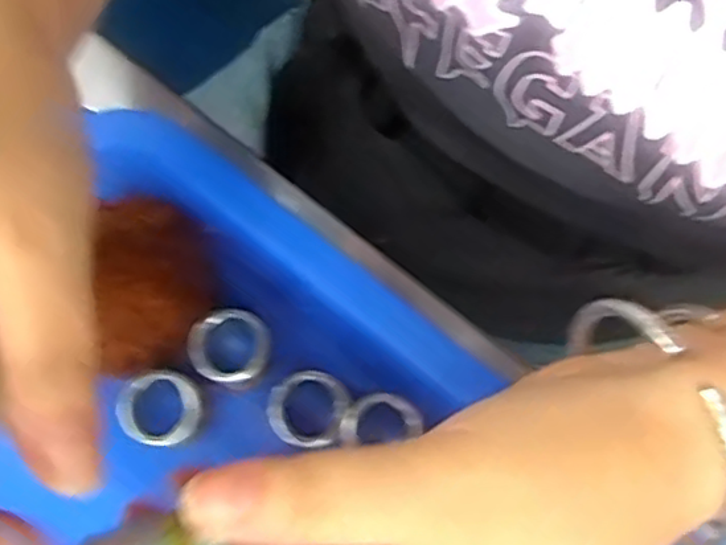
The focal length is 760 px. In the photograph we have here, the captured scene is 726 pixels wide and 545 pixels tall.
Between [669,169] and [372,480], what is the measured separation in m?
0.120

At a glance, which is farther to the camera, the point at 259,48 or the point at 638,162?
the point at 259,48

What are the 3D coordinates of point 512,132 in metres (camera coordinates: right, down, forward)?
(0.050, -0.046, 0.256)

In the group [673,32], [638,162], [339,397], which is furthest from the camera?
[339,397]

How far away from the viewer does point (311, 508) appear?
0.155 metres

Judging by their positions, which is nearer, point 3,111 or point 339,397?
point 3,111

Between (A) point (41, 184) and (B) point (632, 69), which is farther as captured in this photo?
(B) point (632, 69)

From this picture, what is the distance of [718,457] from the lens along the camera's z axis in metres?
0.166

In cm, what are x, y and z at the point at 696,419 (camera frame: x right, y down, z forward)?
(7.1, 3.2, 16.7)

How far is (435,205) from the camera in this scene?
348mm

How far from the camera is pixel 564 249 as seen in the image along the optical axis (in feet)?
1.113

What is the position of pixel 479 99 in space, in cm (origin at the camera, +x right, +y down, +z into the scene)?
(3.8, -5.6, 25.0)

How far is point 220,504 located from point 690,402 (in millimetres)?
103

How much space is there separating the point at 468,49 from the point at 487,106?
0.029 metres

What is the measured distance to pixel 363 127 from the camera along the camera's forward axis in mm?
365

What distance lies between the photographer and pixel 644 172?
0.711 ft

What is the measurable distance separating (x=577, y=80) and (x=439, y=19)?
0.045 metres

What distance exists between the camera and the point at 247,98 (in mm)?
475

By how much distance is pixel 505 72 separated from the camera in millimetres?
224

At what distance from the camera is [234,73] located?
1.644ft

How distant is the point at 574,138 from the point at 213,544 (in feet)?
0.490

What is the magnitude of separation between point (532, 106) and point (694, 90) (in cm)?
4.6

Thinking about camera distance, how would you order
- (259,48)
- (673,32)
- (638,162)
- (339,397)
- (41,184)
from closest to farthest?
1. (41,184)
2. (673,32)
3. (638,162)
4. (339,397)
5. (259,48)
